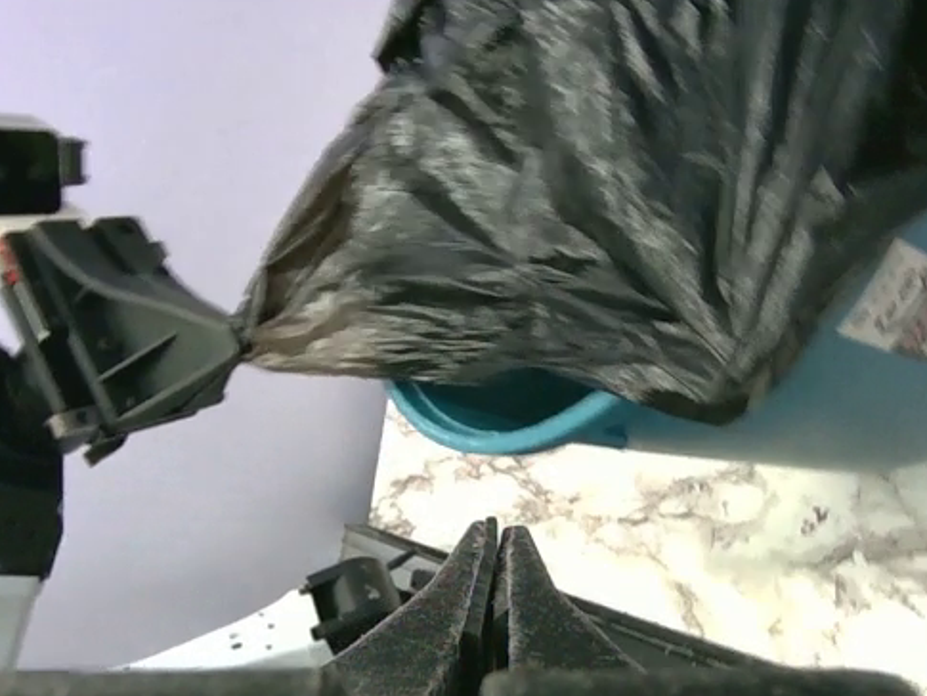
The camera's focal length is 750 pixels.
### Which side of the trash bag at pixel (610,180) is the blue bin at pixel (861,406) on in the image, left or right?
right

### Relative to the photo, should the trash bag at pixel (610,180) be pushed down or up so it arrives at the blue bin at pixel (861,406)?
down

